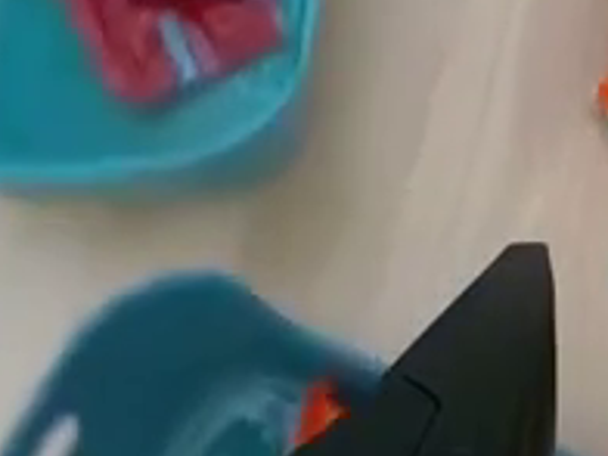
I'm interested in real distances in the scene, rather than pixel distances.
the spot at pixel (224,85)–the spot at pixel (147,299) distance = 0.11m
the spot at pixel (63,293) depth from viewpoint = 0.35m
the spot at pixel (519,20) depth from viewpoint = 0.35m
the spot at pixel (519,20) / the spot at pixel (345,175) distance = 0.08m
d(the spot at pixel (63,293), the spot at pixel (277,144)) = 0.09m
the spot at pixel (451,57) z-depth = 0.35m
